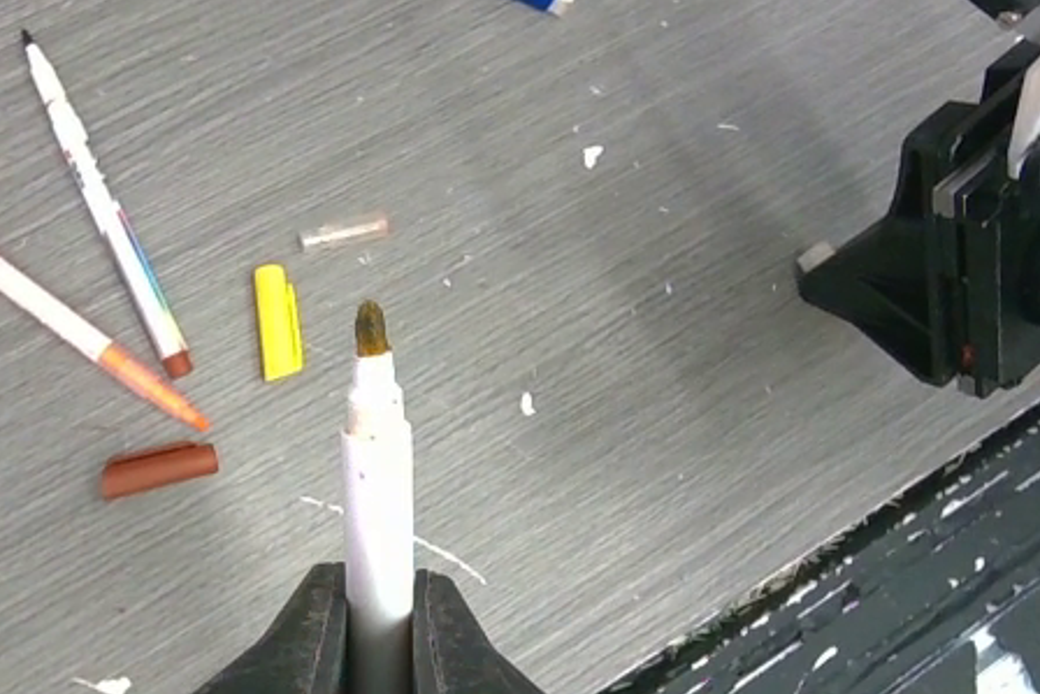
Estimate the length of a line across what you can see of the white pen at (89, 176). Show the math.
Actual span: about 13.6 cm
Edge pixels: (21, 31), (183, 373)
Span in pixels = sqrt((183 - 21)^2 + (373 - 31)^2) = 378 px
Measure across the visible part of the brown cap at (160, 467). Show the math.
Actual span: about 4.1 cm
Edge pixels: (100, 481), (216, 455)
Span in pixels = sqrt((216 - 100)^2 + (481 - 455)^2) = 119 px
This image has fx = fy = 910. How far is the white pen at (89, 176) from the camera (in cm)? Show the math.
Distance = focal length * actual span / span in pixels = 910 * 13.6 / 378 = 32.7 cm
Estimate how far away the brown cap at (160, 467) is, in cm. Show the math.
Distance = focal length * actual span / span in pixels = 910 * 4.1 / 119 = 31.4 cm
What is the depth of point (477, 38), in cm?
36.2
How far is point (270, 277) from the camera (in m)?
0.333
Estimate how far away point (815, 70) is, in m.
0.394
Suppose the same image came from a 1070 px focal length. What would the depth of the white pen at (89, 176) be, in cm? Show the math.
Distance = focal length * actual span / span in pixels = 1070 * 13.6 / 378 = 38.5 cm
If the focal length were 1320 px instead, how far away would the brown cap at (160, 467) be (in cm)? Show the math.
Distance = focal length * actual span / span in pixels = 1320 * 4.1 / 119 = 45.5 cm
